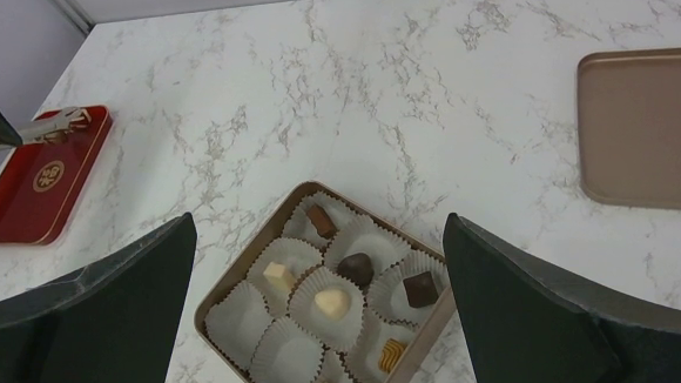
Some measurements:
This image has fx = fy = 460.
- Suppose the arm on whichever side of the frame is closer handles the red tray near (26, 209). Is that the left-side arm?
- Yes.
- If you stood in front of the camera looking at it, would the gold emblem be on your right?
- Yes.
